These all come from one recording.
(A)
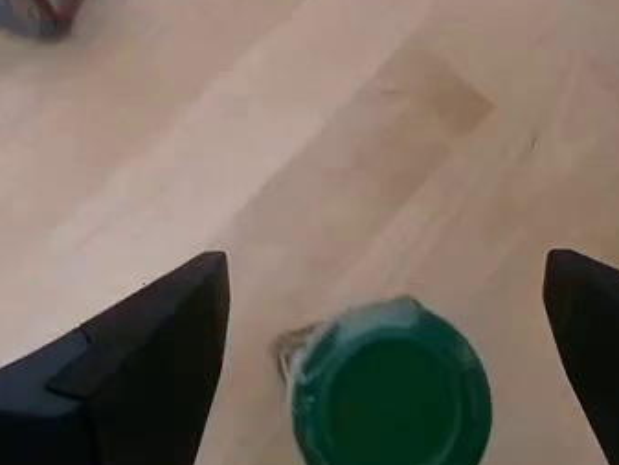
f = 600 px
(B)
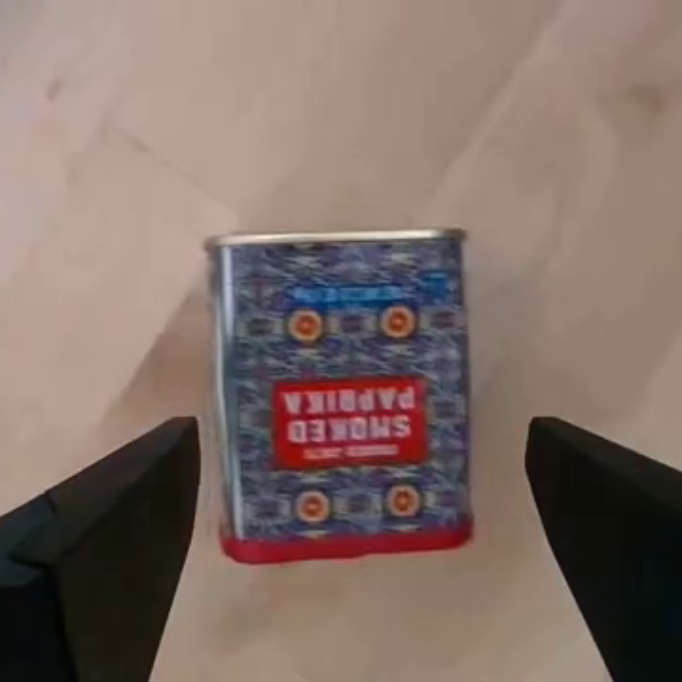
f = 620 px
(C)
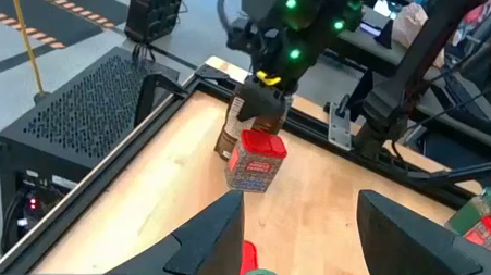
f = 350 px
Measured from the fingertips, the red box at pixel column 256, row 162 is 39.6 cm away.
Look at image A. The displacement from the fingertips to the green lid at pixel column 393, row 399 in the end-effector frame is 0.4 cm to the right, 3.2 cm down and 0.6 cm forward.
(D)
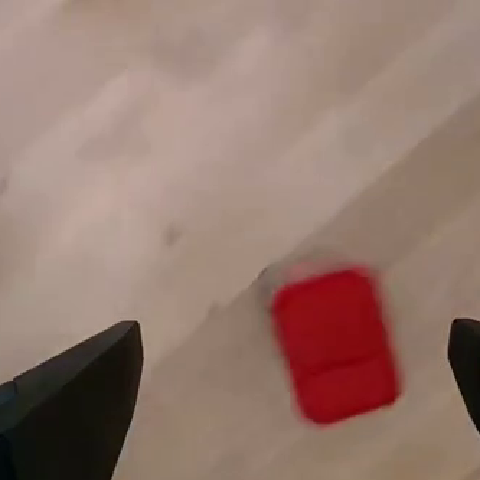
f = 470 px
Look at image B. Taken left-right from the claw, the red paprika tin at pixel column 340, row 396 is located 0.2 cm to the left.
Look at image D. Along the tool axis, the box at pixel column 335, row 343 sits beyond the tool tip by 8.3 cm.
